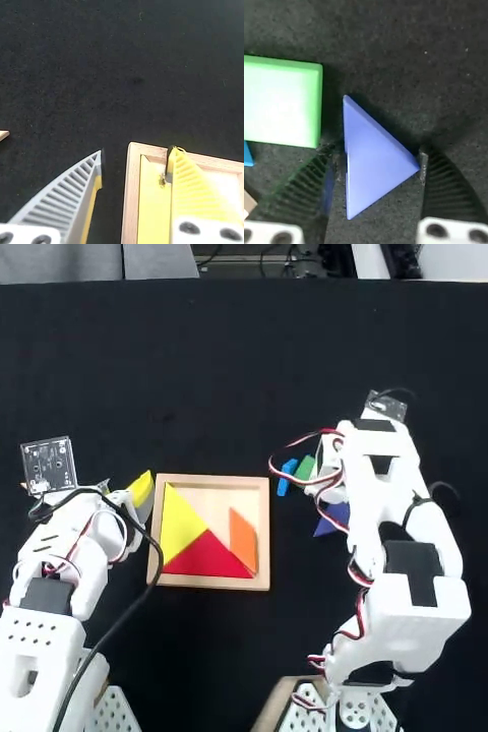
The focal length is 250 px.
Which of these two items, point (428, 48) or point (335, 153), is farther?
point (335, 153)

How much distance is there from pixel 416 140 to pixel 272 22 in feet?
0.245

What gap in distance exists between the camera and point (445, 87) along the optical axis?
98 mm

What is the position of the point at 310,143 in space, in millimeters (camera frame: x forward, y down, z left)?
(105, 9, 23)

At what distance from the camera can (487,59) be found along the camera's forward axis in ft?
0.297

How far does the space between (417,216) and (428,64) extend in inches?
3.45

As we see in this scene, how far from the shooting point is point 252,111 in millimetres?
99

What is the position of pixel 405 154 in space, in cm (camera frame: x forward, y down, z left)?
(11.0, 1.4, -1.7)

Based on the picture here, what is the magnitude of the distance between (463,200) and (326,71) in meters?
0.068

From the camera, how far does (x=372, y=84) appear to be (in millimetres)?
99

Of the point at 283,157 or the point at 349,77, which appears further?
the point at 283,157

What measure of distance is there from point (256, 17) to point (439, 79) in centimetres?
7.1

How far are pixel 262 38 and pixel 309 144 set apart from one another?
4.5cm

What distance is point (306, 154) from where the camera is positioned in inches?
4.74

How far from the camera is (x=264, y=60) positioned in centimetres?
9.2

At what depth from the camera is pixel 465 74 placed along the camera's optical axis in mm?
94

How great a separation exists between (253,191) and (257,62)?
7.7cm

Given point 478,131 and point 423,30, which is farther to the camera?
point 478,131

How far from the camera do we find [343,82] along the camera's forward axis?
9.9 cm

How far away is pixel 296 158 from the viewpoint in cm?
12.2

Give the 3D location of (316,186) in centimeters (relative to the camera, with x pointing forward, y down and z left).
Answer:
(9.3, 2.4, 1.8)
